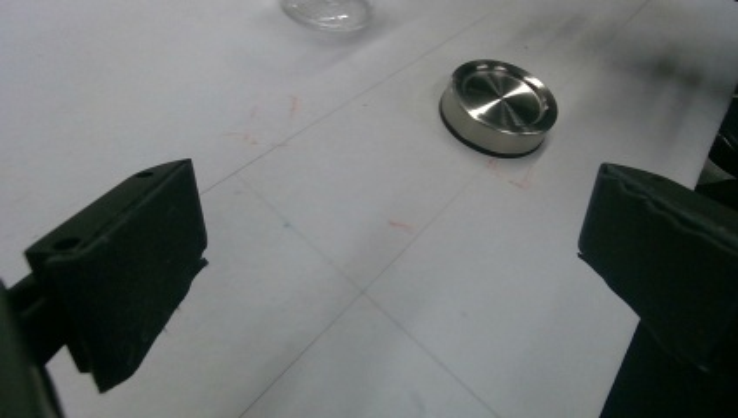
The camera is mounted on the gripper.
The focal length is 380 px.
* **the lid width across:** 0.066 meters
